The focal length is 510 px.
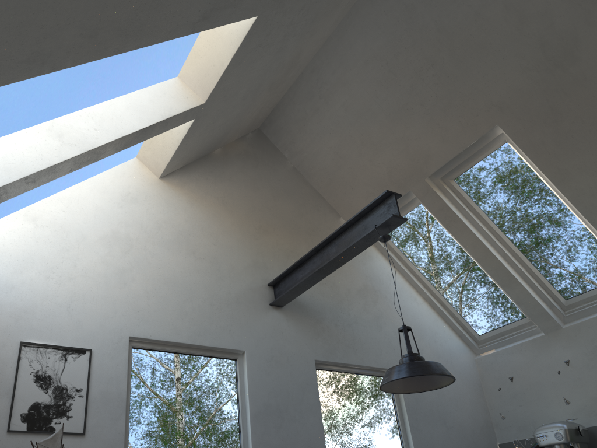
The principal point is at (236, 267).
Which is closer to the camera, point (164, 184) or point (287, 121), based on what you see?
point (164, 184)

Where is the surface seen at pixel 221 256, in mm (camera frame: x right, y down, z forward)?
(-120, -99, 4517)

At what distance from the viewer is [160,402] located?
3.76 m

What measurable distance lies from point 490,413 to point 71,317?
427 centimetres

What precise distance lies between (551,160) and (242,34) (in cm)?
266

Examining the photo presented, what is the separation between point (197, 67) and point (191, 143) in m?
0.83

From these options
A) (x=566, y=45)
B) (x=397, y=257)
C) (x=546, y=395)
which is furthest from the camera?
(x=397, y=257)

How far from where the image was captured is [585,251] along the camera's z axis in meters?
4.44

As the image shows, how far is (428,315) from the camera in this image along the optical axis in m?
5.48

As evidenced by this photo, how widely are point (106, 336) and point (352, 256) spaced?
190 centimetres

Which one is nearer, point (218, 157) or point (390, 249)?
point (218, 157)

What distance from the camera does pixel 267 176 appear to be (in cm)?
525

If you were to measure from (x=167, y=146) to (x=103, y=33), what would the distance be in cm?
204

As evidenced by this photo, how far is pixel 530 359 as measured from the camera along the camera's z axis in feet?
16.3

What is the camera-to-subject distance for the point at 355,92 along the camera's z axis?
4684mm

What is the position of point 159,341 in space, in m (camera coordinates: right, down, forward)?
(-0.59, 0.57, 3.90)

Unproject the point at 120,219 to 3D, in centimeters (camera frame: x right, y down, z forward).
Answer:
(-94, -39, 419)

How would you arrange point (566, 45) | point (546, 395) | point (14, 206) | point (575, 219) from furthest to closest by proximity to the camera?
1. point (14, 206)
2. point (546, 395)
3. point (575, 219)
4. point (566, 45)

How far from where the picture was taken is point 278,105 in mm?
5236

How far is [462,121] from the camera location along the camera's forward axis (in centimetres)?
428

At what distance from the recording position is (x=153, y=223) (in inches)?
170

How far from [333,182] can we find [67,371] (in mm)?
3307

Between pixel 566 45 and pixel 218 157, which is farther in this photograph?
pixel 218 157
